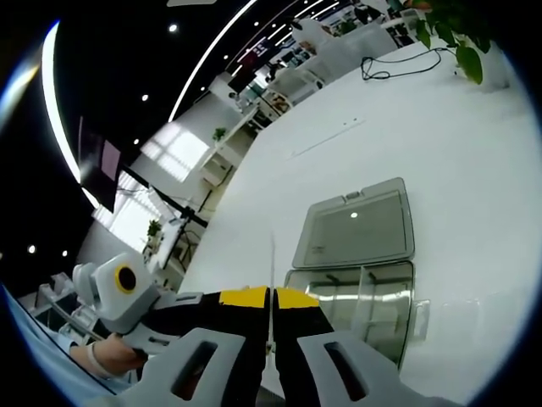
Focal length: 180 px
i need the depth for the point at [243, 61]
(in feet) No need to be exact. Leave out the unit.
6
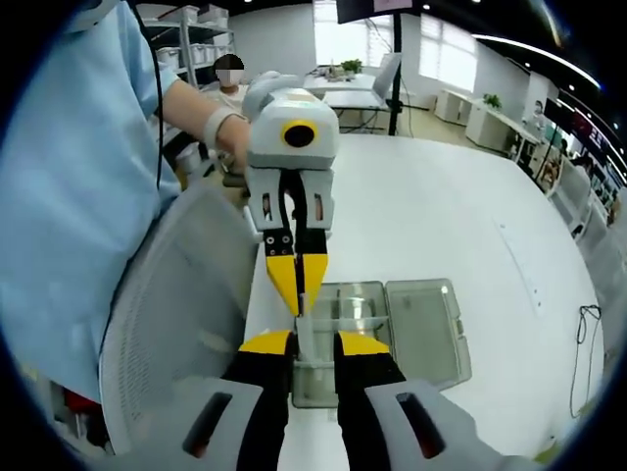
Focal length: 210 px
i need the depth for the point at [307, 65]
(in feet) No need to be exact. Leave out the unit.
10
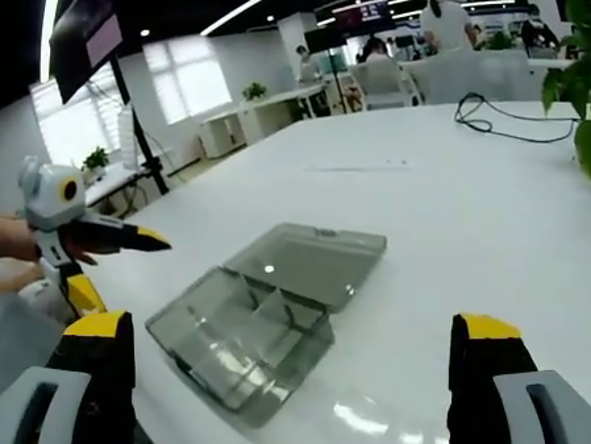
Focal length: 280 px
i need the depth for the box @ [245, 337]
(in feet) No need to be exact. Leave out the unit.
1
